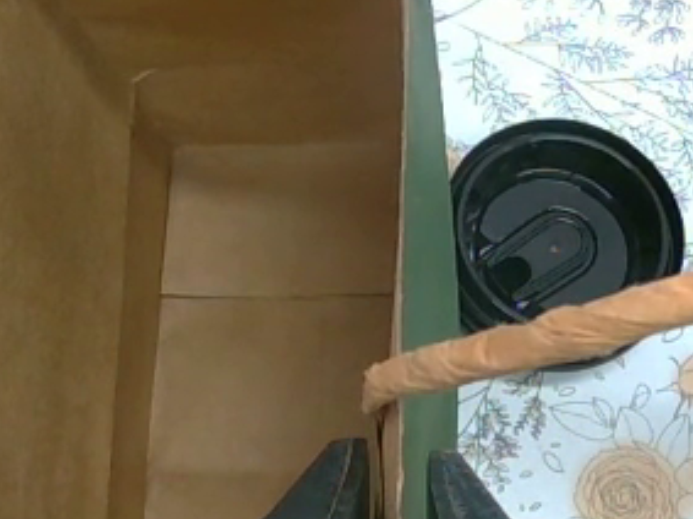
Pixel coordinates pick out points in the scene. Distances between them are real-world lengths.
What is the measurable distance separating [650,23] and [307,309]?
0.659ft

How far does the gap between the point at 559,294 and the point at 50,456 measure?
18.5 cm

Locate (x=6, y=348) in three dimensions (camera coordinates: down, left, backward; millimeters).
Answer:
(24, 91, -261)

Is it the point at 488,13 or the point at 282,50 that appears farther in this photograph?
the point at 488,13

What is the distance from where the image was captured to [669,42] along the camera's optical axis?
0.419 meters

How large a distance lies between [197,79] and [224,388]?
11.0 cm

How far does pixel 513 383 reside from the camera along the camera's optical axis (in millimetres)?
374

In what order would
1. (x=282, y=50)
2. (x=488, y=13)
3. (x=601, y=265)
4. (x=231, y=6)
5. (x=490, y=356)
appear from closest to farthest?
1. (x=490, y=356)
2. (x=231, y=6)
3. (x=282, y=50)
4. (x=601, y=265)
5. (x=488, y=13)

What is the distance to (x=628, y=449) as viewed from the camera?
35.9 centimetres

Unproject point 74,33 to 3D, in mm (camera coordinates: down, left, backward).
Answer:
(-69, 83, -307)

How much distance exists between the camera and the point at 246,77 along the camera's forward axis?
13.34 inches

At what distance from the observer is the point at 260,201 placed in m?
0.377

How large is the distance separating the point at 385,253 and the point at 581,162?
81mm

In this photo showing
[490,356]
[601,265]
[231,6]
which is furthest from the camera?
[601,265]

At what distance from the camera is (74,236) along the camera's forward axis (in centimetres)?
30.3

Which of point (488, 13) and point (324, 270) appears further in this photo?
point (488, 13)

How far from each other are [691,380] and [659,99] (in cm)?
12.4

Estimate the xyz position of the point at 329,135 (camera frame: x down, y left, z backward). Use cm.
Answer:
(-4.6, 0.6, -37.4)

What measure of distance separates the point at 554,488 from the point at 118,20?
8.82 inches

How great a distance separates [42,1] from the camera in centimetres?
28.9

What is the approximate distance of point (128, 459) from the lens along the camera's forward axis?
13.13 inches

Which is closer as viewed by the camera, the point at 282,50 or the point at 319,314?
the point at 282,50

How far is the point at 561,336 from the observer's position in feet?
0.376
